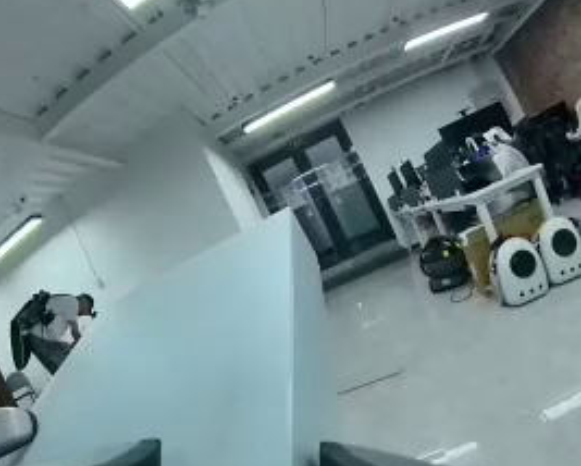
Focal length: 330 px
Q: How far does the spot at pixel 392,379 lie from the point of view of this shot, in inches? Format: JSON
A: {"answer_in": 75.7}
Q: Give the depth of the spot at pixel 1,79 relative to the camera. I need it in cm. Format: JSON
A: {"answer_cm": 178.0}
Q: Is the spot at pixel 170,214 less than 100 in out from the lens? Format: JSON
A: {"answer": false}
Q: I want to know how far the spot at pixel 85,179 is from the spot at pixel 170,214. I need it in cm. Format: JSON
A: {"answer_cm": 135.9}
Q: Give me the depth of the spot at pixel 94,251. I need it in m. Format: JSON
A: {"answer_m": 3.792}
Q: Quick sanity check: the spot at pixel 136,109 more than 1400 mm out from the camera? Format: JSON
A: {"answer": true}
